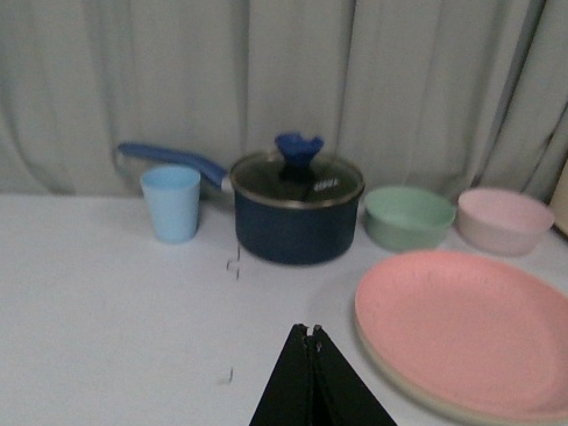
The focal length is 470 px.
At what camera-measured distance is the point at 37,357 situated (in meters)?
0.425

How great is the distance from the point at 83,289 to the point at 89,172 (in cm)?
21.9

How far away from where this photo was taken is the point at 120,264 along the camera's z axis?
560 mm

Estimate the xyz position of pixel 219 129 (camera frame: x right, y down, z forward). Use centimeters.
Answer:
(-8.9, -11.4, 64.0)

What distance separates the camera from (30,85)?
597 millimetres

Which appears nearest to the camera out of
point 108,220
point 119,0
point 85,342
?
point 85,342

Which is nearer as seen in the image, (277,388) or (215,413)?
(277,388)

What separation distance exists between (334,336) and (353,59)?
338mm

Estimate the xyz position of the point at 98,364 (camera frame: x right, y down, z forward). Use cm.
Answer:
(-17.5, 14.3, 42.1)

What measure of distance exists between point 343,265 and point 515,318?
194 millimetres

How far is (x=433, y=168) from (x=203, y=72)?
359 millimetres

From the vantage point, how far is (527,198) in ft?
2.232

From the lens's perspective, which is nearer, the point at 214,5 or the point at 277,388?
the point at 277,388

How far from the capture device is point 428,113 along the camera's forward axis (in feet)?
2.120

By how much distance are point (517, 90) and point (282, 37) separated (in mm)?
318

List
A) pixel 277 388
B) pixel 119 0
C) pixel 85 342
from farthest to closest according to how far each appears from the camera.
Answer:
1. pixel 119 0
2. pixel 85 342
3. pixel 277 388

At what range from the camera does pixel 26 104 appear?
0.611m

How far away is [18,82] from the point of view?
593 millimetres

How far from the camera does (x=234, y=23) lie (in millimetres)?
569

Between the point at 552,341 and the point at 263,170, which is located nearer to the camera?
the point at 552,341

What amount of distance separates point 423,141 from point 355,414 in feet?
2.099

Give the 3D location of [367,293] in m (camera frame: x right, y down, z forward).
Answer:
(0.087, 0.086, 0.494)

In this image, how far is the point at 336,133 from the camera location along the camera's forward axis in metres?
0.654
